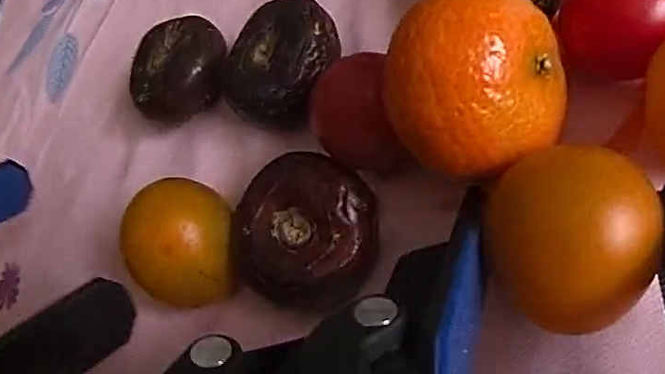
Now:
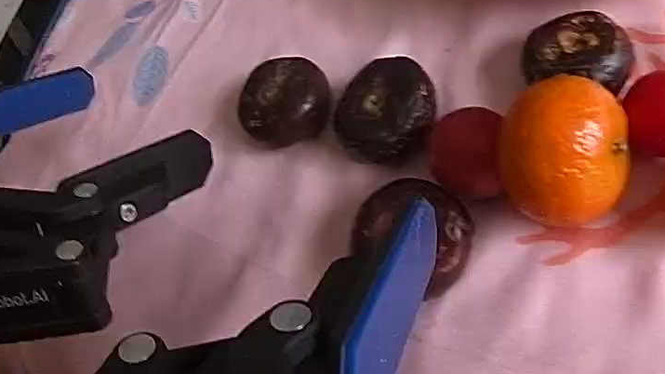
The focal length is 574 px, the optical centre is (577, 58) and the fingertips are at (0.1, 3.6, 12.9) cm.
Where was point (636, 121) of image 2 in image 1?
[575, 33]
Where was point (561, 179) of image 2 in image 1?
[457, 118]
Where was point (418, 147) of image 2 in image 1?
[310, 102]
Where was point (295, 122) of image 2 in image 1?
[185, 90]
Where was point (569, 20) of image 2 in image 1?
out of view
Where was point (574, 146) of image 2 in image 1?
[468, 71]
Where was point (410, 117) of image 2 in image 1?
[302, 64]
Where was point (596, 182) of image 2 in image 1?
[510, 117]
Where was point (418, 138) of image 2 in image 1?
[309, 89]
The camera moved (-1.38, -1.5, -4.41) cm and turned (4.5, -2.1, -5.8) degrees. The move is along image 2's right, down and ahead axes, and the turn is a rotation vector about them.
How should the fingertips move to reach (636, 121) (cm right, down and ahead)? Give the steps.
Match in image 1: (575, 33)
Lens distortion: small
With the camera's turn undone = (575, 33) rotated by (-4.5, 2.1, 5.8) degrees = (596, 79)
Parallax in y = 79 - 121 = -42 px
Pixels from centre = 79 - 58 = 21 px
Depth = (focal length * move down - pixels from centre * move ahead) / parallax = (574 * (-1.5) - 21 * (-4.41)) / (-42) = (-861 - (-92.61)) / (-42) = -768.39 / (-42) = 18.3 cm
Right of the camera = (x - centre x) * depth / focal length = (636 - 577) * 18.3 / 574 = 1.9 cm
Down from the camera = (y - centre y) * depth / focal length = (121 - 58) * 18.3 / 574 = 2.0 cm
From the fingertips = (right, down, depth) - fingertips = (1.9, 2.0, 18.3) - (0.1, 3.6, 12.9) = (1.8, -1.6, 5.4) cm
Is that point where the fingertips would close? no
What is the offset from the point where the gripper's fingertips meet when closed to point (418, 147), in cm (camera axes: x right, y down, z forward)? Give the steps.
Match in image 1: (310, 102)
Lens distortion: too large to triangulate
Depth ~ 19.9 cm
Right of the camera ~ -5.7 cm
Down from the camera ~ 3.2 cm
From the fingertips = (right, down, depth) - fingertips = (-5.7, 3.2, 19.9) - (0.1, 3.6, 12.9) = (-5.8, -0.4, 7.0) cm
Is that point where the fingertips would close? no
